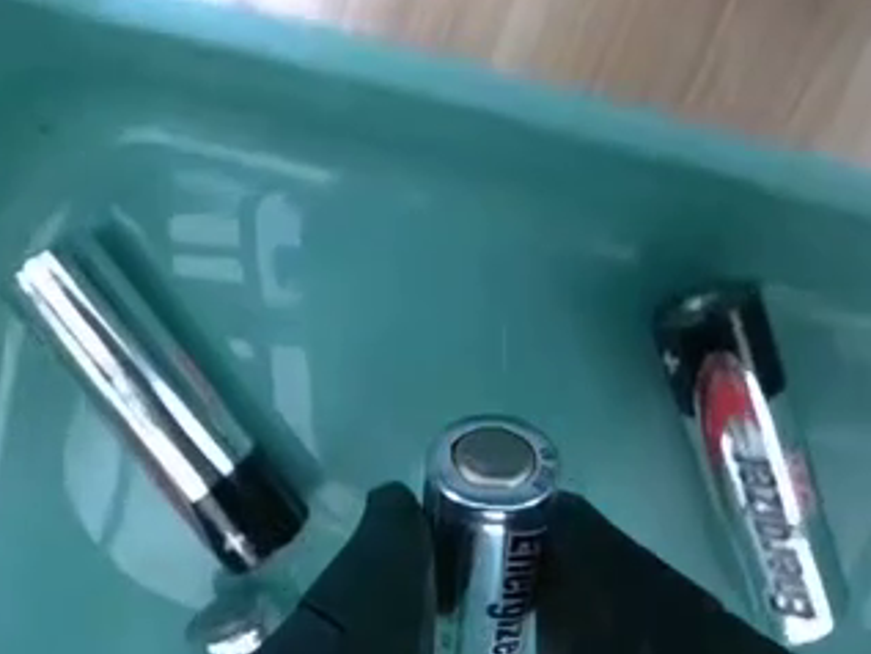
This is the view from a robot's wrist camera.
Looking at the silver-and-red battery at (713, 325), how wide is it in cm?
about 1.2 cm

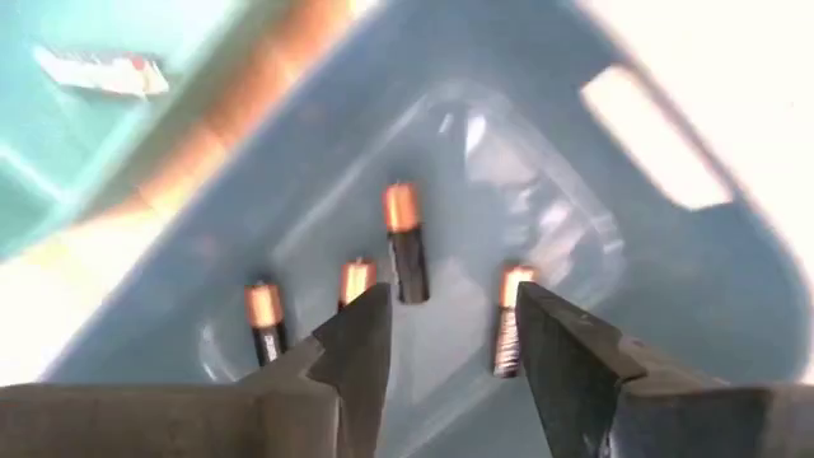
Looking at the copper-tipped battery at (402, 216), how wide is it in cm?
about 1.3 cm

